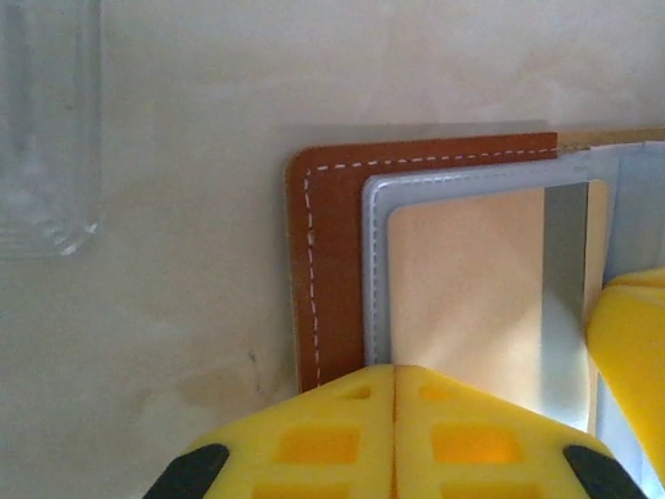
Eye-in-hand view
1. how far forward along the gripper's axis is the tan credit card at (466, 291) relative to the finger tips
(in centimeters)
1.4 centimeters
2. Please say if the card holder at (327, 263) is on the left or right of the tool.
left
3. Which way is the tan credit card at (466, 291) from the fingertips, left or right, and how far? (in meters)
right 0.014 meters
